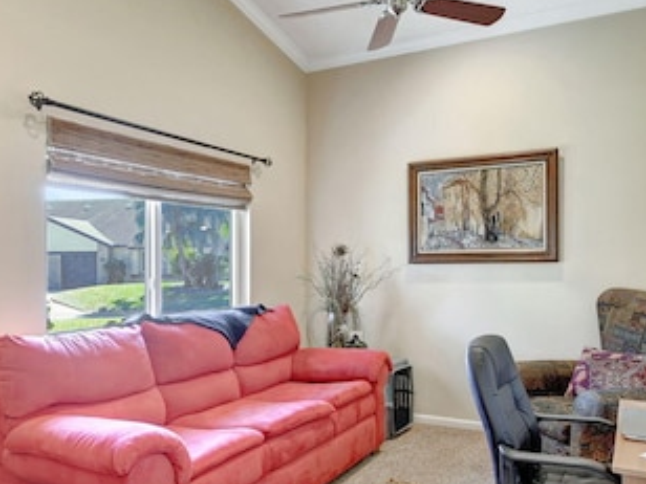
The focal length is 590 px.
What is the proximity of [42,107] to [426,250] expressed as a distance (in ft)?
9.90

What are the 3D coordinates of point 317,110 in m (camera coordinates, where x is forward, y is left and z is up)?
(5.41, 0.06, 1.20)

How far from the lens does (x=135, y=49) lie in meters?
3.62

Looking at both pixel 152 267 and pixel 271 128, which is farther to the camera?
pixel 271 128

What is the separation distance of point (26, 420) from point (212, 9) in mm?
3119

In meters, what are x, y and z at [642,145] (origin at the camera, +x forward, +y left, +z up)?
(4.21, -2.19, 0.66)

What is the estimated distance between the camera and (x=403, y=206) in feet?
16.3

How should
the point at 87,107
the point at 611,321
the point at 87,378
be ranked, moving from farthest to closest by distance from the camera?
1. the point at 611,321
2. the point at 87,107
3. the point at 87,378

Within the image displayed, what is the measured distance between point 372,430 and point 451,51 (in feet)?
9.81

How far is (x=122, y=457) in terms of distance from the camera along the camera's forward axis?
205 cm

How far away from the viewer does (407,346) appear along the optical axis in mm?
4927

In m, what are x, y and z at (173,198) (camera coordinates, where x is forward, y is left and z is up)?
(3.87, 0.99, 0.29)

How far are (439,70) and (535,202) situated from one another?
1.32m

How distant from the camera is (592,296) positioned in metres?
4.30

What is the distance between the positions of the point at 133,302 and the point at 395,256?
223cm

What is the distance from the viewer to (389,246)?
502cm

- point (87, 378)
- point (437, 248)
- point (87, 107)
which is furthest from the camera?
point (437, 248)

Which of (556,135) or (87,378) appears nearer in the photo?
(87,378)

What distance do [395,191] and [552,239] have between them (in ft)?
4.26

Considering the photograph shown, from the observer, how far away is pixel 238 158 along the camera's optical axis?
4493 millimetres

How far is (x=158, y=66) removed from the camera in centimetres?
379

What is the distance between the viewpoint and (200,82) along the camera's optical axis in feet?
13.7

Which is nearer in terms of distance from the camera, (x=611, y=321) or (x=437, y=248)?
(x=611, y=321)
